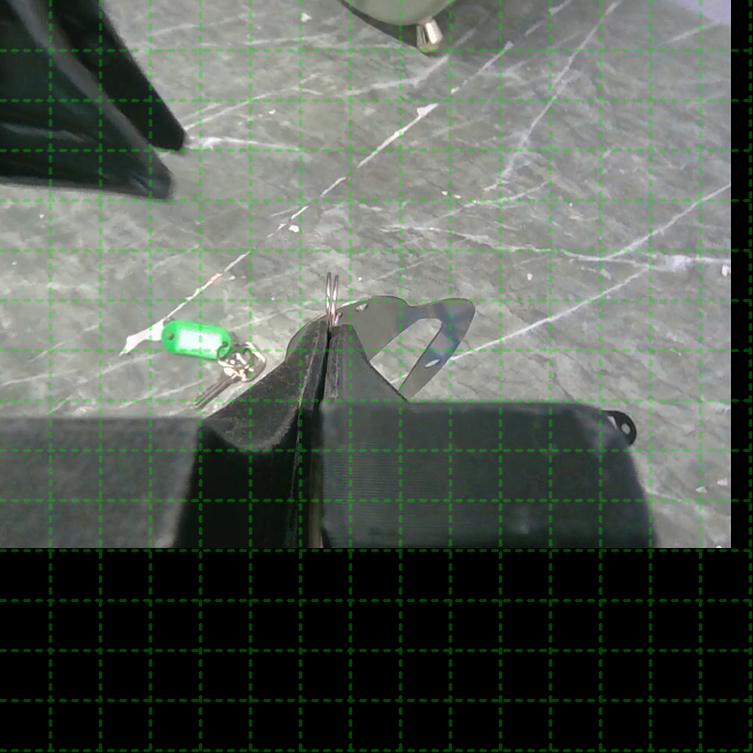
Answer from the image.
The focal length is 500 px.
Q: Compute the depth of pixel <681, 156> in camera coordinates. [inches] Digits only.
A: 16.0
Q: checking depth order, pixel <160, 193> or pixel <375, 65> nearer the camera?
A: pixel <160, 193>
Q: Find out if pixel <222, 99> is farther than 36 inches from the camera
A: No.
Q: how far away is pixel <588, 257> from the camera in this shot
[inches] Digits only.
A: 14.4
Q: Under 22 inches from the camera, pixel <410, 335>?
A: Yes.
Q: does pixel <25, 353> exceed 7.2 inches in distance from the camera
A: Yes.
